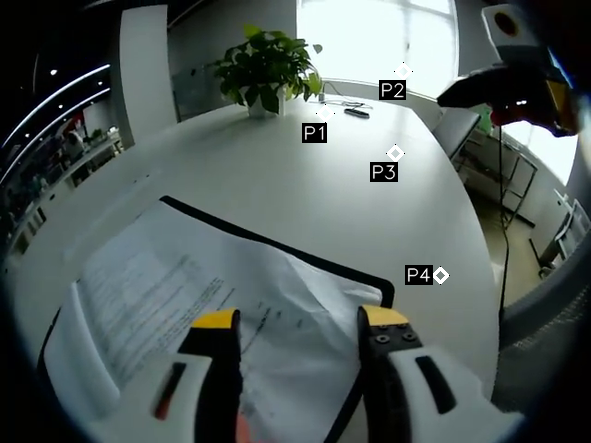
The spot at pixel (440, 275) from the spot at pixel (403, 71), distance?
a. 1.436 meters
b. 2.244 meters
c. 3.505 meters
b
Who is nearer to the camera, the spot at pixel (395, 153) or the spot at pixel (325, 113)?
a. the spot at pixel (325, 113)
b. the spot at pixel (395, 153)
b
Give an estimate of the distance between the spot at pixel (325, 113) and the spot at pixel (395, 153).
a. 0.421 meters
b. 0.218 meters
a
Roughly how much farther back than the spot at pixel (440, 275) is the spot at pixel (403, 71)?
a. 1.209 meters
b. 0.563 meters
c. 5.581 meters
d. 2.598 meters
a
